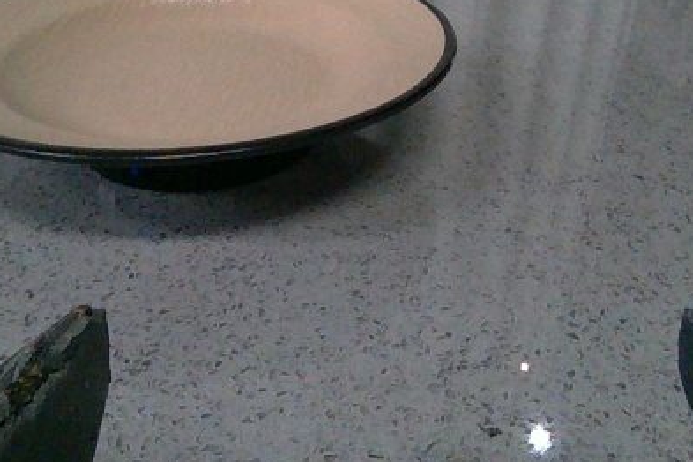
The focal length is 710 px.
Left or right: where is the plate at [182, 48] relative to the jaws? left
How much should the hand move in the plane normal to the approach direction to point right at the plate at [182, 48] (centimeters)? left: 7.9 centimeters, down: 5.4 centimeters
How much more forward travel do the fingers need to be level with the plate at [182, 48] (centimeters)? 26.1 centimeters
